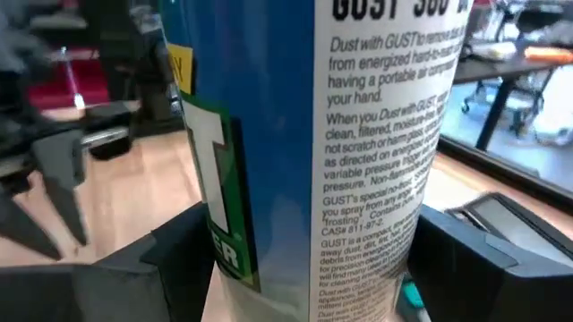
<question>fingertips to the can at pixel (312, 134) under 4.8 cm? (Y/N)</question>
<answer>N</answer>
